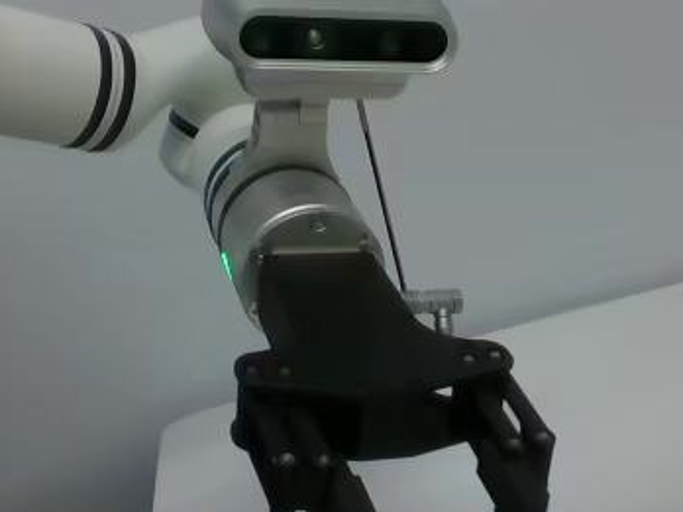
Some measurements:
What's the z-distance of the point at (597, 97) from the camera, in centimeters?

87cm

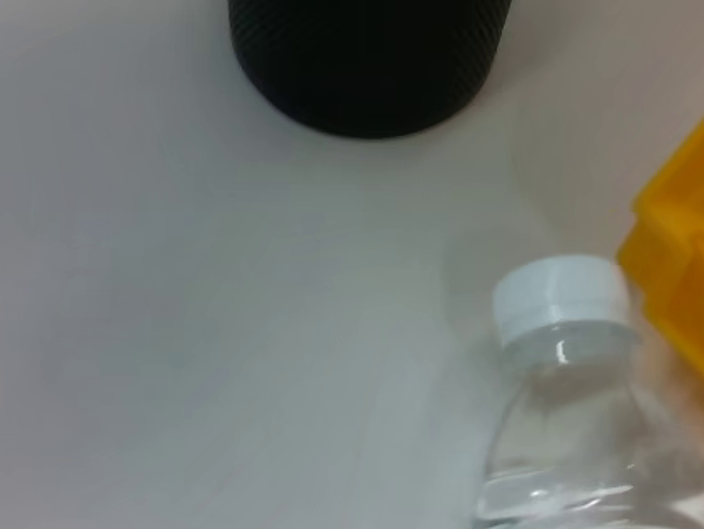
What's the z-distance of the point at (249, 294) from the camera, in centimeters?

26cm

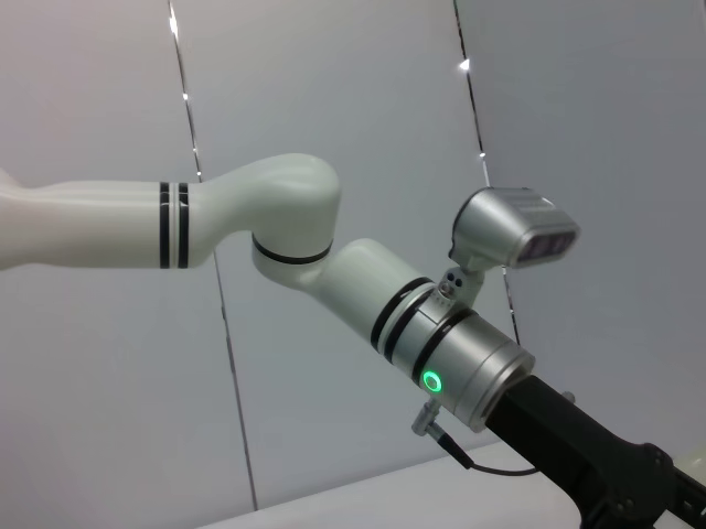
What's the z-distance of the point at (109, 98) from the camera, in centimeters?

82cm

